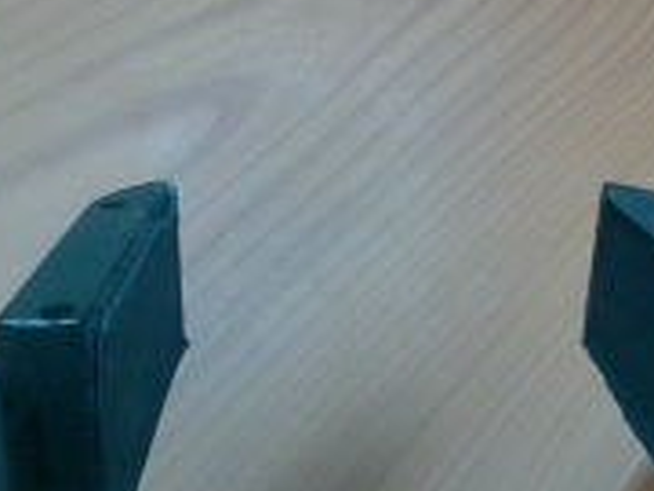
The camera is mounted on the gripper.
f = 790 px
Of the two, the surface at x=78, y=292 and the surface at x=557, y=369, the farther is the surface at x=557, y=369.
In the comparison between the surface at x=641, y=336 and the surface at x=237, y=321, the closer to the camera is the surface at x=641, y=336.
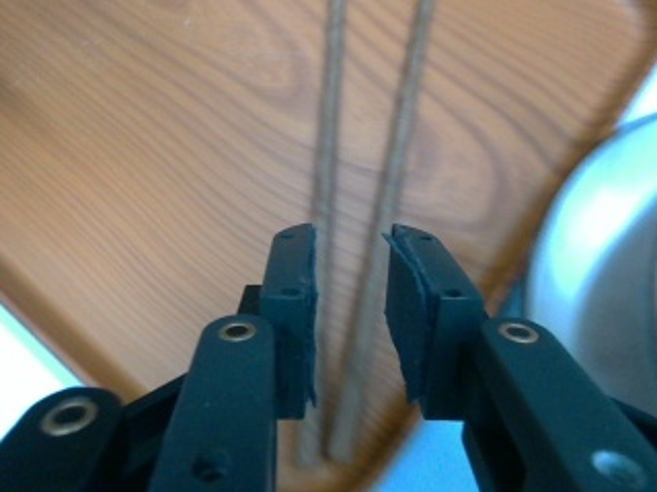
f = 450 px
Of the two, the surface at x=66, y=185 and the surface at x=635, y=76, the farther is the surface at x=635, y=76.
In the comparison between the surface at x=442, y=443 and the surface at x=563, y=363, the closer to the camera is the surface at x=563, y=363.
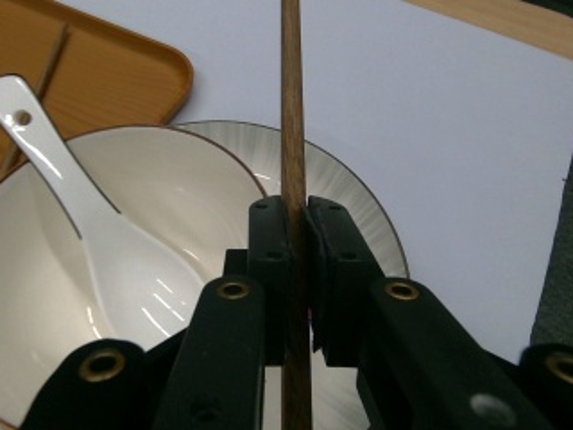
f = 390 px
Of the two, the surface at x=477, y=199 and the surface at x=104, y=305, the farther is the surface at x=477, y=199.
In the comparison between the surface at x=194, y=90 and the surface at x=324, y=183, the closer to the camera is the surface at x=324, y=183.
